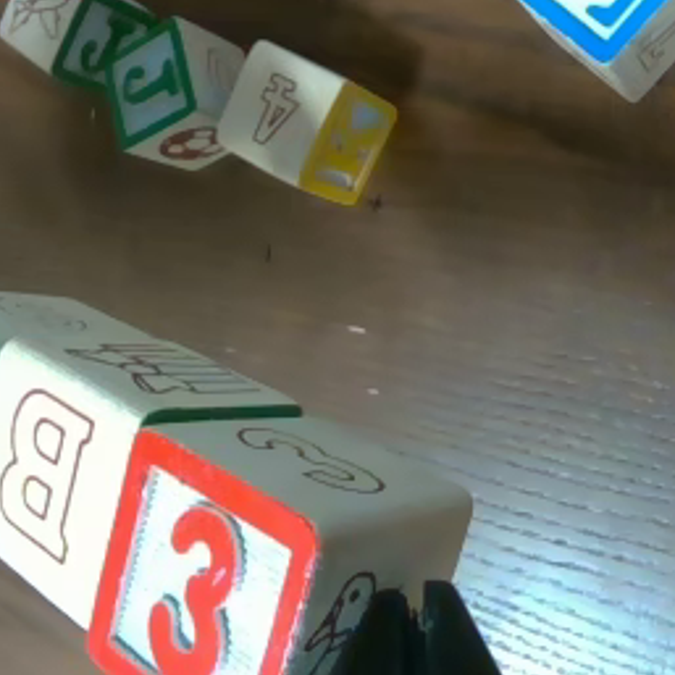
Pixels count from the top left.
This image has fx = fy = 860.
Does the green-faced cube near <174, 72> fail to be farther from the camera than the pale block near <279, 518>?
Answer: no
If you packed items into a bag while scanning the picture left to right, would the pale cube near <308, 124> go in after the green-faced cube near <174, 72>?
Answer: yes
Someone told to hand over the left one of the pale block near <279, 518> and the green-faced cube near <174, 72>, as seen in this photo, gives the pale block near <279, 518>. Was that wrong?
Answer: yes
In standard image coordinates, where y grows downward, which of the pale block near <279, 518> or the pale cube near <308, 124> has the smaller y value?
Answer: the pale cube
